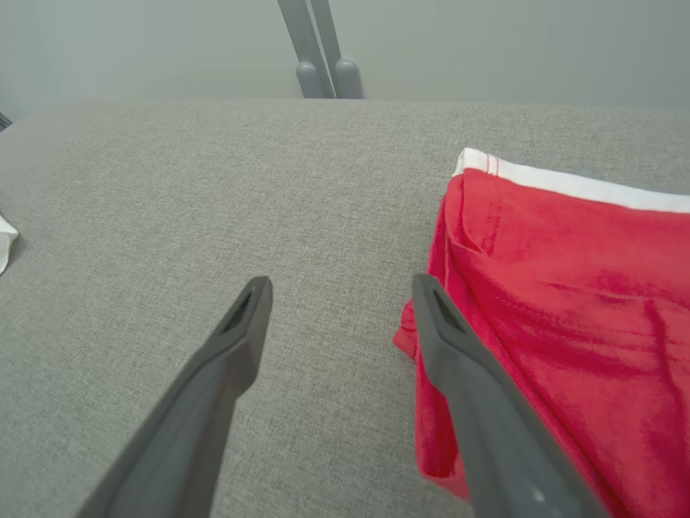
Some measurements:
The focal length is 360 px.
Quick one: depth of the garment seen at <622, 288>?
Approximately 5.3 inches.
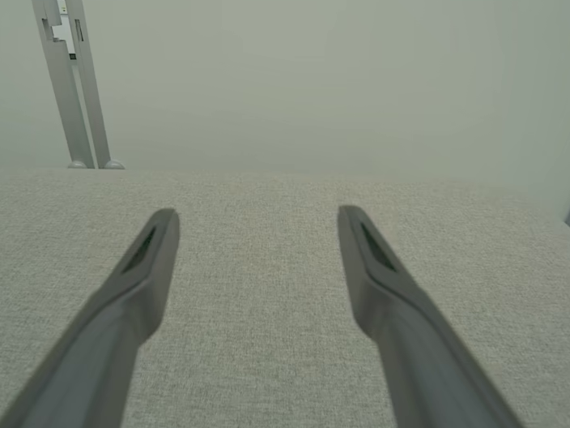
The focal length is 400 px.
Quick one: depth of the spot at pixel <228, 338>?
Approximately 10.0 inches.
